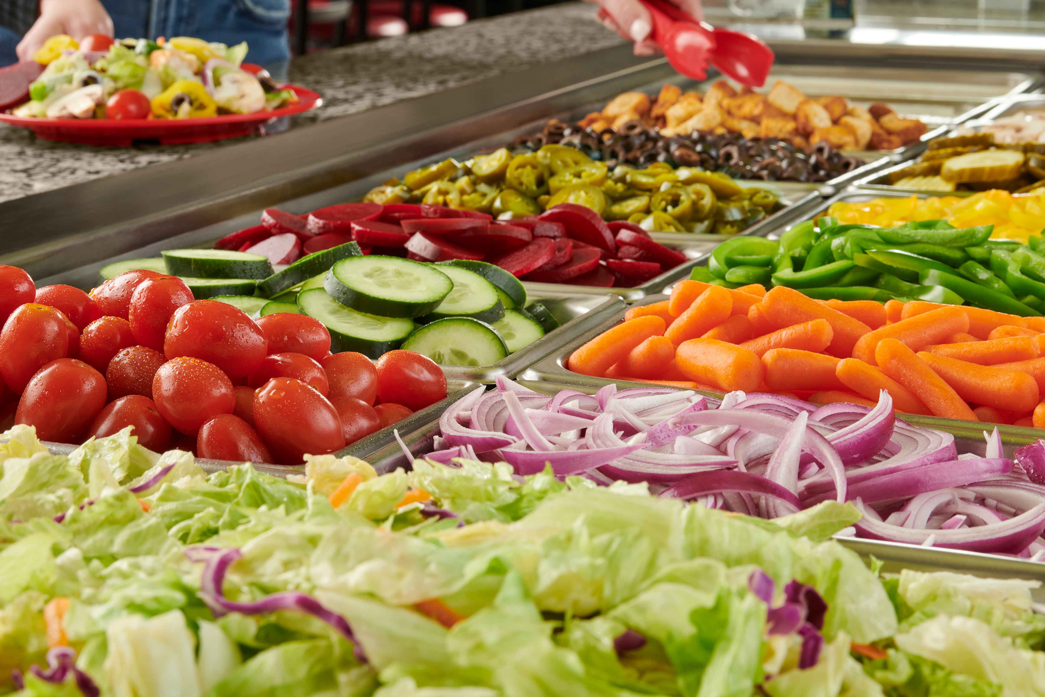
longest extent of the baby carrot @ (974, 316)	2 in
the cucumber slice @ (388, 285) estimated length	2 in
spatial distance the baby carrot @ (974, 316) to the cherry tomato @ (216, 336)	12 in
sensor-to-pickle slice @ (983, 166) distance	36 in
